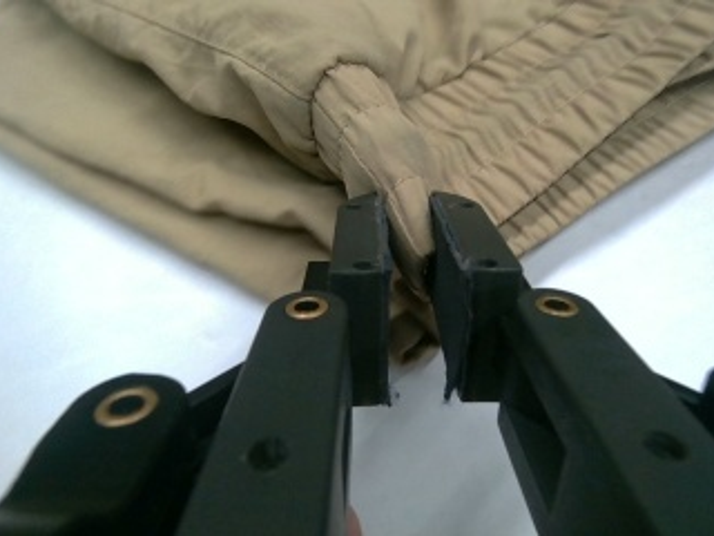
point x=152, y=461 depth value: 53 millimeters
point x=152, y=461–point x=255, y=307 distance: 76 millimeters
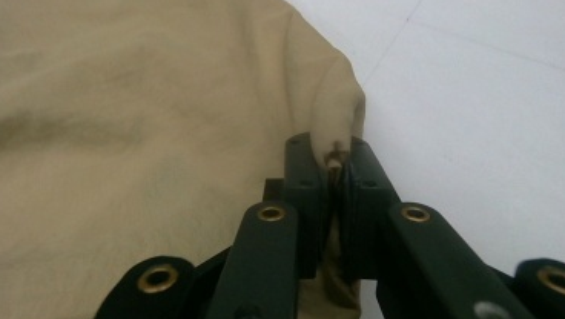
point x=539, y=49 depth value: 158 millimeters
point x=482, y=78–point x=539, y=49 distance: 41 millimeters
